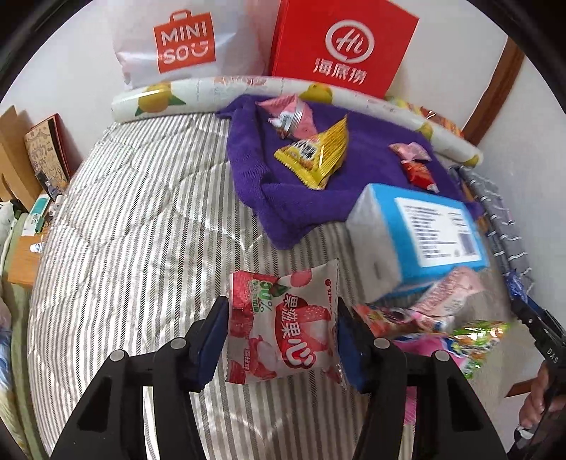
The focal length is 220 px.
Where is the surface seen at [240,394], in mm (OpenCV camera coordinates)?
(-27, 104, 126)

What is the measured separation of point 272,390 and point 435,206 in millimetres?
216

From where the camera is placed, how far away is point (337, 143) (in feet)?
0.67

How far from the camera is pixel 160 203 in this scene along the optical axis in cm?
19.3

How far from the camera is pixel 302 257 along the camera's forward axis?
0.19 metres

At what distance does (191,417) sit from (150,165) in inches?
10.25

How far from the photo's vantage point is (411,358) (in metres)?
0.07

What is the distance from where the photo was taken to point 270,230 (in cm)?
17.4

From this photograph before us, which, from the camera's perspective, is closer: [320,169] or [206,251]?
[206,251]

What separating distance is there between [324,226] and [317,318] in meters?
0.12

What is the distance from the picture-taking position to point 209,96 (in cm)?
25.0

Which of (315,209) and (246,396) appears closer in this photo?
(246,396)

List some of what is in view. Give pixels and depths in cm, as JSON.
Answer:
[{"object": "strawberry packet", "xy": [283, 326], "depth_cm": 10.5}, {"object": "purple towel", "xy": [262, 184], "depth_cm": 16.7}]

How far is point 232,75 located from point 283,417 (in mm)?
418

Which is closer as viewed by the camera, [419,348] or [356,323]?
[356,323]

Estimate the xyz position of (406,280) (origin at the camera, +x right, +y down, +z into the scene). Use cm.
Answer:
(8.9, 2.4, 13.2)

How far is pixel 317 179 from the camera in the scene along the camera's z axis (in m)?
0.22

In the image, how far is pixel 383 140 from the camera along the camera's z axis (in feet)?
1.05
